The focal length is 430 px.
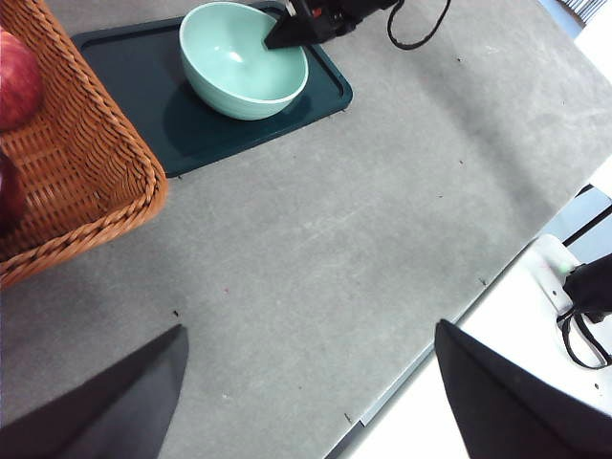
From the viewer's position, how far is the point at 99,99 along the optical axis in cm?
31.4

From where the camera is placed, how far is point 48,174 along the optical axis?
0.331 metres

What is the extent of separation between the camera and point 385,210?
0.463 meters

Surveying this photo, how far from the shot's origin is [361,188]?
463mm

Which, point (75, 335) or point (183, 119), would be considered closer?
point (75, 335)

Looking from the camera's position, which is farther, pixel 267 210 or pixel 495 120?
pixel 495 120

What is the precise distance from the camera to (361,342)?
383 millimetres

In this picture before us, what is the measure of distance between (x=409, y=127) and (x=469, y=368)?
47.7cm

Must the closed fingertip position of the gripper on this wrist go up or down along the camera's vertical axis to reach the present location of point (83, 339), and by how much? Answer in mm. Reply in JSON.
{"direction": "down", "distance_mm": 46}

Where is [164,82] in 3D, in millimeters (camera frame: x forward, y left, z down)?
(419, 142, -142)

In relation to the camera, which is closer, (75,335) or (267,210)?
(75,335)

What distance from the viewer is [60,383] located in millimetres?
284

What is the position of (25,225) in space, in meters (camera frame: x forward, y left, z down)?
(0.309, 0.204, -0.003)

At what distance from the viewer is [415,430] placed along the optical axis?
368 millimetres

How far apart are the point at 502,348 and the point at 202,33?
0.430m

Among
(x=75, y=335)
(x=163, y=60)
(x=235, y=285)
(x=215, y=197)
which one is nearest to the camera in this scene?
(x=75, y=335)

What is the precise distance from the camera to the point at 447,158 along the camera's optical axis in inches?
21.32

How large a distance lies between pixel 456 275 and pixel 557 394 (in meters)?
0.394

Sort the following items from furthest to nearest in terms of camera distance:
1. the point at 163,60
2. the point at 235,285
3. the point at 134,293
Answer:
the point at 163,60, the point at 235,285, the point at 134,293

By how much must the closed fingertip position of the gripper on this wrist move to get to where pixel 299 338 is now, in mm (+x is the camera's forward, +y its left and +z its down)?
(239, 12, 61)

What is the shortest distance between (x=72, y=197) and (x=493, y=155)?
0.499 metres

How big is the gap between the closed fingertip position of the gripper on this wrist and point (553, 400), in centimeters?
6.1

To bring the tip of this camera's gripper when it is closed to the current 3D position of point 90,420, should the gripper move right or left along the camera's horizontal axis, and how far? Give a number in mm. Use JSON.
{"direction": "left", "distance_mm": 41}

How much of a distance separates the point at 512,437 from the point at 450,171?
48.2 centimetres

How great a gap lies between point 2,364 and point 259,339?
17.1cm

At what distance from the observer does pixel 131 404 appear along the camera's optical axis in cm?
9.1

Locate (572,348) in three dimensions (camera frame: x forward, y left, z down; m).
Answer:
(0.478, -0.284, 0.130)
